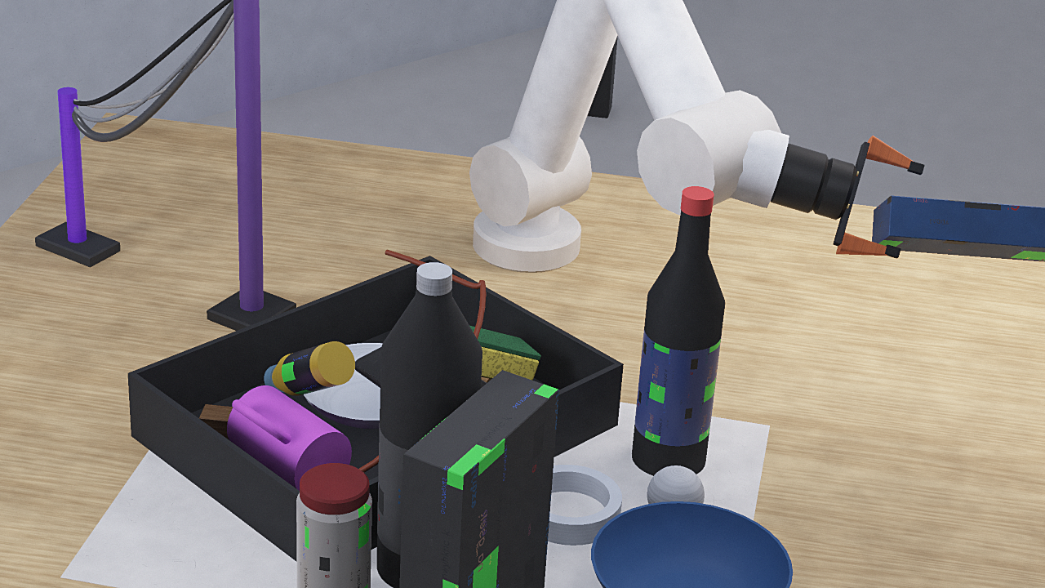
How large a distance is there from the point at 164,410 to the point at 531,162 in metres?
0.575

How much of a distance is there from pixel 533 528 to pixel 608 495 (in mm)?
180

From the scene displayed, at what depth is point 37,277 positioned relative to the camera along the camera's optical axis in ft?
7.157

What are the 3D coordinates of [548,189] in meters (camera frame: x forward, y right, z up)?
(2.215, 0.030, 0.122)

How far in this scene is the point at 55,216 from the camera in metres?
2.315

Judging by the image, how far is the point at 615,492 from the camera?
182.5 cm

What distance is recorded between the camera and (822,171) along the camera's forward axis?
1856mm

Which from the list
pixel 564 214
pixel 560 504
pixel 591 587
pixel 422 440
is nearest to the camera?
pixel 422 440

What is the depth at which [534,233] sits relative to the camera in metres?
2.258

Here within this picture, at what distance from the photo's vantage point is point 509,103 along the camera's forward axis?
4.669 metres

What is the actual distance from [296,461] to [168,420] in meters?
0.145

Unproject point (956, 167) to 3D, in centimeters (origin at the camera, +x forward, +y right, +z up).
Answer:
(448.3, 103.2, 30.2)

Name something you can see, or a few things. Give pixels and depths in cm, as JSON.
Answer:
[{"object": "ball", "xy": [675, 486], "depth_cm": 179.5}, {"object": "jar", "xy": [334, 527], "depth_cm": 157.6}]

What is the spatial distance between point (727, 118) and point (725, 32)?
3387 millimetres

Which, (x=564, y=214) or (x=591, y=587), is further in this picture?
(x=564, y=214)

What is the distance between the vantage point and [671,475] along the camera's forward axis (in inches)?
70.94

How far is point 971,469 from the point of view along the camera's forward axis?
1.938 meters

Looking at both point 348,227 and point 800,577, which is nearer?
point 800,577
